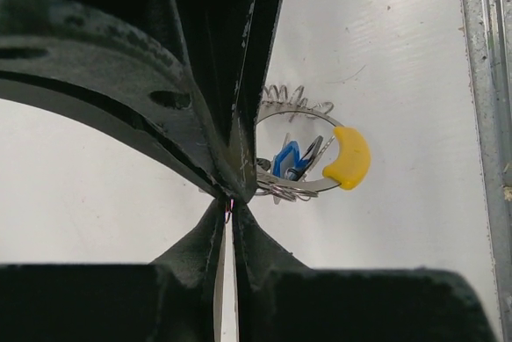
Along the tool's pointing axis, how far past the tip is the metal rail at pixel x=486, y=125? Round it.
9 centimetres.
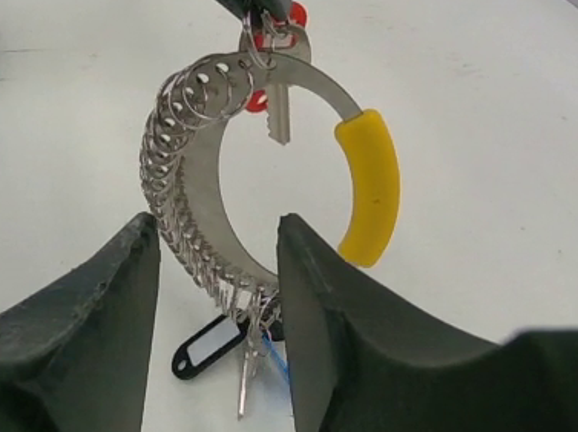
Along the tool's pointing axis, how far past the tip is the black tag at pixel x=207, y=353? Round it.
4 centimetres.
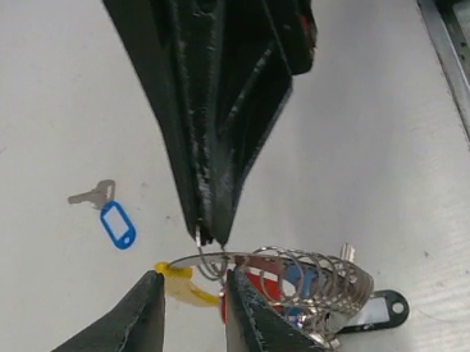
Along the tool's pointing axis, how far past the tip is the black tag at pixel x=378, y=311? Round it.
7 centimetres.
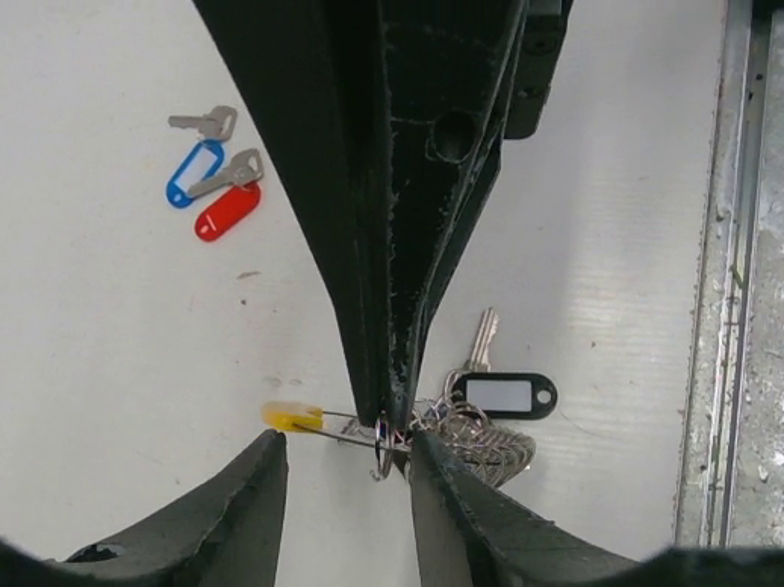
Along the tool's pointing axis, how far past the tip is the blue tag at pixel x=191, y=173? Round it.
25 centimetres.
